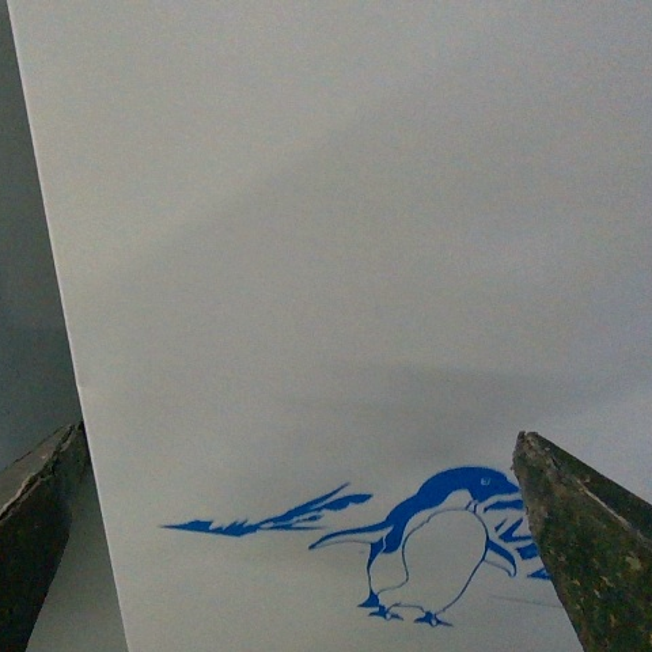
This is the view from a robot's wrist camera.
To be in line with the blue penguin at x=433, y=557, the fingertips should slide 8 cm to the right.
Only counting the approach direction, the blue penguin at x=433, y=557 is forward of the fingertip plane by 10 cm.
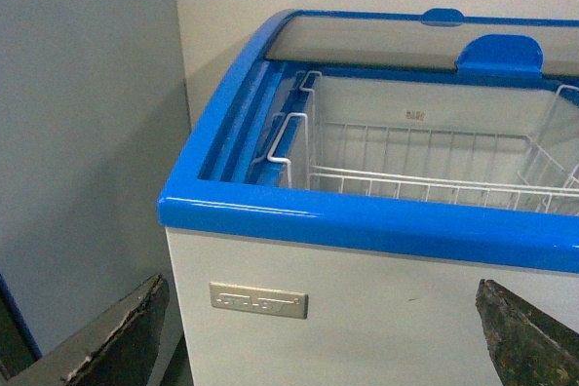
To be in line with the fridge at x=384, y=340, the fingertips should slide 6 cm to the right.
Only counting the approach direction, the fridge at x=384, y=340 is forward of the fingertip plane by 12 cm.
